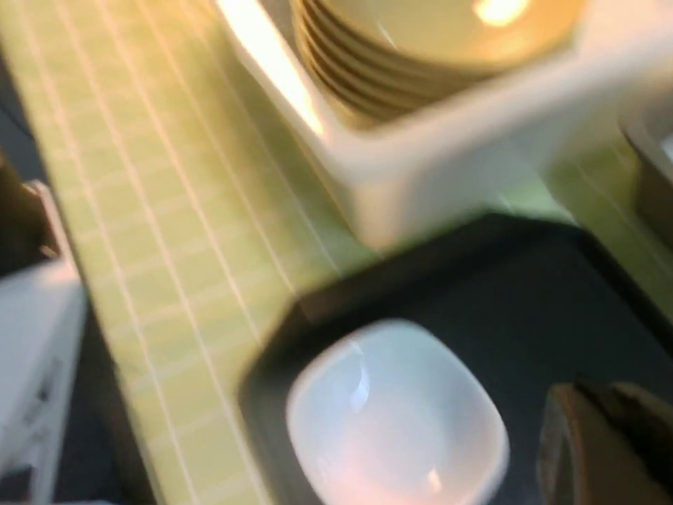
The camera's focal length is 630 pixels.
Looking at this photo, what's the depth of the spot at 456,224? around 476 millimetres
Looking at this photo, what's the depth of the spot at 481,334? around 439 millimetres
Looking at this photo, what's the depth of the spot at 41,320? around 458 millimetres
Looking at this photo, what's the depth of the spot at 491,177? around 462 millimetres
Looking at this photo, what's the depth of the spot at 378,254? around 475 millimetres
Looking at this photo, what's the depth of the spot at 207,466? around 413 millimetres
